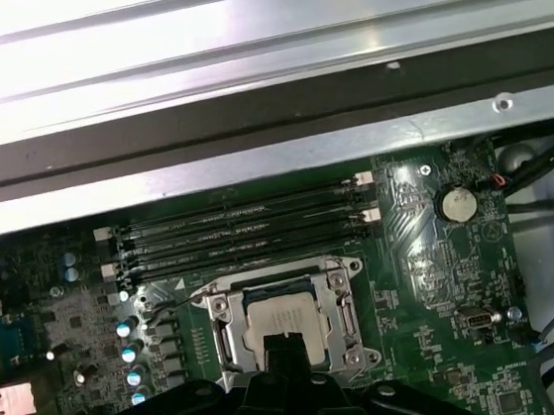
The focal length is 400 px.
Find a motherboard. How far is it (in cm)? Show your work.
Pixel: (379, 257)
Edge pixels: (3, 369), (521, 282)
Size in pixels = √((521 − 3)² + (369 − 282)²) = 525 px
Actual size ≈ 30.2 cm
Depth = focal length × actual size / size in pixels = 400 × 30.2 / 525 = 23.0 cm
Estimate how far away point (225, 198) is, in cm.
23.0
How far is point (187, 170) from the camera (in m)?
0.082
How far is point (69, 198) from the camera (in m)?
0.083
